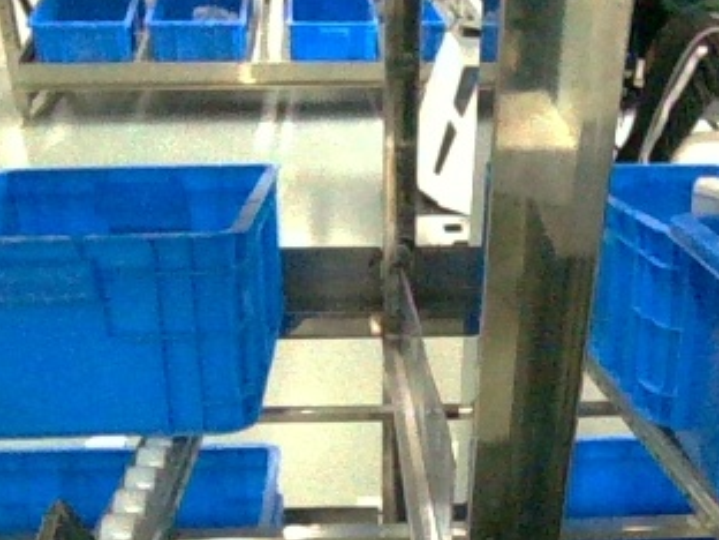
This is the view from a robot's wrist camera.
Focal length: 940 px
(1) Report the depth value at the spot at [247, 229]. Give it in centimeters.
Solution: 72.4 centimeters
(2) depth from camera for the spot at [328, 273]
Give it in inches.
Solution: 43.1 inches
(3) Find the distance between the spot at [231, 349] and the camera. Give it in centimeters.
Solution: 72.4 centimeters
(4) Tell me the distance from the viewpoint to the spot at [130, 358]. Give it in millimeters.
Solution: 720 millimeters
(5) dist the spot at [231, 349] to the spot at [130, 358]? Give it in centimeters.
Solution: 7.6 centimeters
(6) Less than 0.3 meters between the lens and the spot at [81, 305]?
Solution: No
